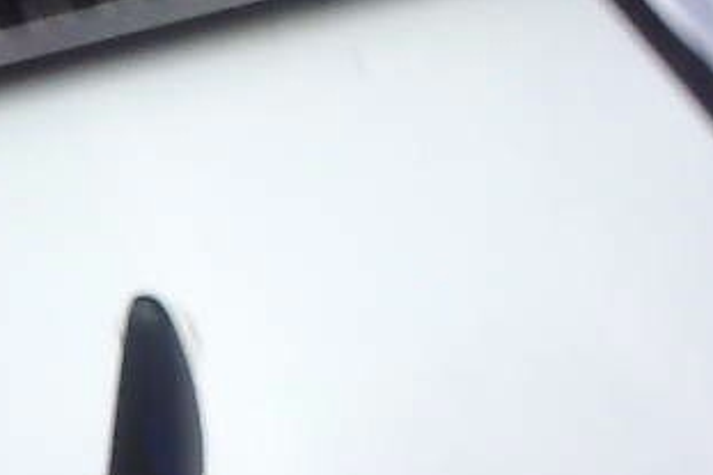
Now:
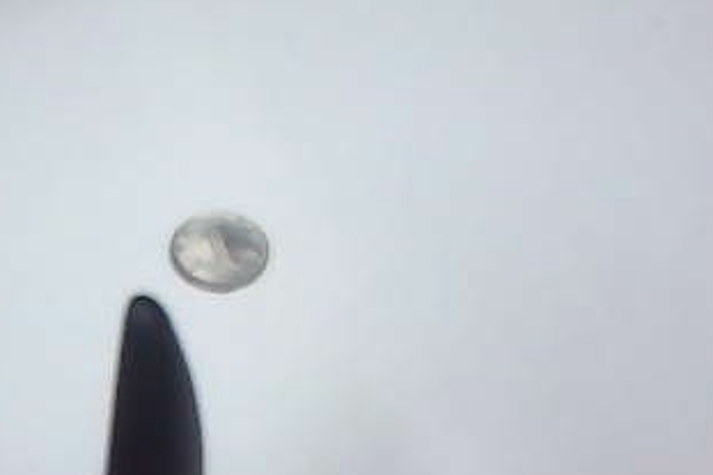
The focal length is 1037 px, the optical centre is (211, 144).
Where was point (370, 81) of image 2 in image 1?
[306, 217]
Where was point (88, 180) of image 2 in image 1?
[73, 279]
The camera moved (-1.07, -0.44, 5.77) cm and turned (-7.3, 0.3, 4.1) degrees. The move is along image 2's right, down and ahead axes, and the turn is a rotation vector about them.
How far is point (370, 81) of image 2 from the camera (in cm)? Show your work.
Match in image 1: (306, 217)
Lens distortion: small
With the camera's turn undone = (306, 217) rotated by (7.3, -0.3, -4.1) degrees = (301, 78)
Shift in x = 301 − 370 = -69 px
Pixels from centre = 301 − 211 = 90 px
Depth = (focal length × move right − pixels from centre × move ahead) / shift = (1037 × (-1.07) − 90 × 5.77) / (-69) = (-1109.59 − 519.3) / (-69) = -1628.89 / (-69) = 23.6 cm
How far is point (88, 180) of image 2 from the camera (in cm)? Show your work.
Match in image 1: (73, 279)
Lens distortion: small
With the camera's turn undone = (73, 279) rotated by (7.3, -0.3, -4.1) degrees = (74, 156)
Shift in y = 156 − 180 = -24 px
Pixels from centre = 156 − 144 = 12 px
Depth = (focal length × move down − pixels from centre × move ahead) / shift = (1037 × (-0.44) − 12 × 5.77) / (-24) = (-456.28 − 69.24) / (-24) = -525.52 / (-24) = 21.9 cm
